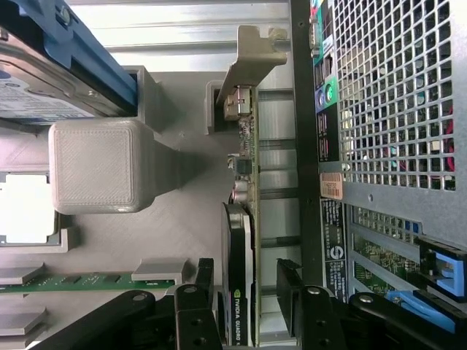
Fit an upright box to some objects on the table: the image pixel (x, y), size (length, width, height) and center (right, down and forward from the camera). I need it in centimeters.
- gray plastic block: [150, 269], [3.7, 1.1, 2.6], [-5.4, 7.1, 21.4] cm

